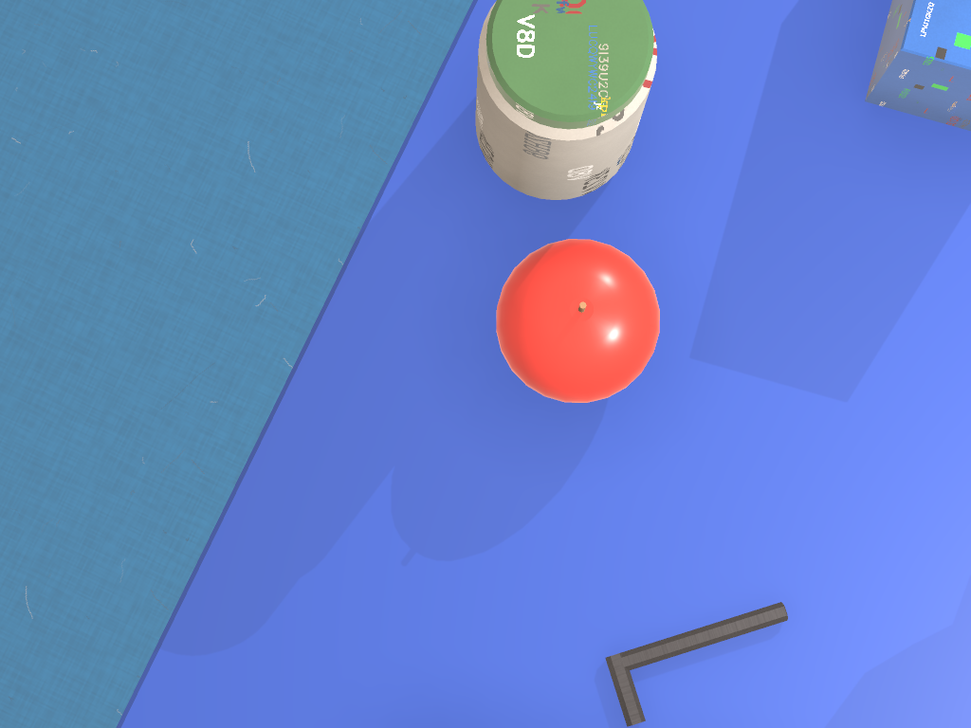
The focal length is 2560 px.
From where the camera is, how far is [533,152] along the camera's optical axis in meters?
0.945

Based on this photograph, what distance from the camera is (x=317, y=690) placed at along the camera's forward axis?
1003mm

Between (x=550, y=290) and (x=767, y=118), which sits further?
(x=767, y=118)

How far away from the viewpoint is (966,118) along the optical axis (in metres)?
1.019

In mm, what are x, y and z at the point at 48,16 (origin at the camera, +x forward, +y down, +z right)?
(1851, -251, -316)

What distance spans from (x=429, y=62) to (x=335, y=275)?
170mm

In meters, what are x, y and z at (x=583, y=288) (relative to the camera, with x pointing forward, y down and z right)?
(0.967, -0.028, 0.037)

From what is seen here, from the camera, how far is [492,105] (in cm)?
92.6

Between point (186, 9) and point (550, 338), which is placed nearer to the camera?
point (550, 338)

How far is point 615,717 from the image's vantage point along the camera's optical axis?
39.51 inches

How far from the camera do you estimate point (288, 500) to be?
101.3 cm

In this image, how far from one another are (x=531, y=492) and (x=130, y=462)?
0.839 metres

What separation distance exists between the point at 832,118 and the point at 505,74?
0.629 ft

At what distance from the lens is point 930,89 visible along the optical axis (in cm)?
99.4

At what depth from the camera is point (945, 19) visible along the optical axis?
3.138ft

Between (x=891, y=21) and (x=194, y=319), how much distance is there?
2.923ft
